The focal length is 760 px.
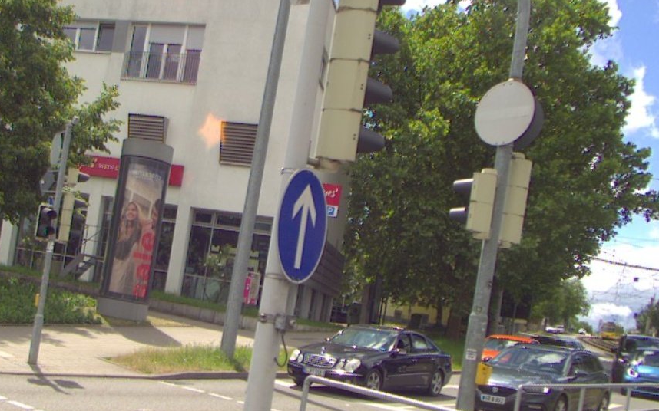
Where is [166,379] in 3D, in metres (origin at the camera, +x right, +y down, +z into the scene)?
(-3.02, 3.12, 13.69)

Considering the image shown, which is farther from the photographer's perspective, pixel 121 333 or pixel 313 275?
pixel 121 333

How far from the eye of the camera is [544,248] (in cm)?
3143

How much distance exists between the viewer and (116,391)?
11.0 metres

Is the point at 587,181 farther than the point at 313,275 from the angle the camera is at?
Yes

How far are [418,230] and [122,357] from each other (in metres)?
19.3

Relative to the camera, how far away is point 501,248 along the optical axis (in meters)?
7.72

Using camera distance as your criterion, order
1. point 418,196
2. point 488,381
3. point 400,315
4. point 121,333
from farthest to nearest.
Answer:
point 400,315, point 418,196, point 121,333, point 488,381

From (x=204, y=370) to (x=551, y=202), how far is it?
1947 cm

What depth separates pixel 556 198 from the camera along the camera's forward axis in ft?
104

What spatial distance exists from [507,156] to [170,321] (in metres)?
15.1

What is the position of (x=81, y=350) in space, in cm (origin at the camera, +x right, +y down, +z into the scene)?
(-508, 283, 1483)

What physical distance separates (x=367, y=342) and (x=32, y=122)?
10.1 meters

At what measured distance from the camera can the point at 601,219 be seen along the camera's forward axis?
3182cm

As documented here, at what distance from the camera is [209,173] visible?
93.5 ft

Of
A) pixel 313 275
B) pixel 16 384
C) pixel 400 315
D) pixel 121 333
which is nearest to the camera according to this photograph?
pixel 313 275

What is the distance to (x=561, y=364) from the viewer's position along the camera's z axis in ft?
52.6

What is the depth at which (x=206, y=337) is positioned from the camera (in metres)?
19.6

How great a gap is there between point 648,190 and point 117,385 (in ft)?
94.3

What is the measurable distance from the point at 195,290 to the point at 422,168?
1061cm

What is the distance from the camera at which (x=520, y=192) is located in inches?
313

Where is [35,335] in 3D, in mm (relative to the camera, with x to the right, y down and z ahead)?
(-6311, 2655, 15422)

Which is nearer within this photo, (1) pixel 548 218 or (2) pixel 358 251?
(1) pixel 548 218
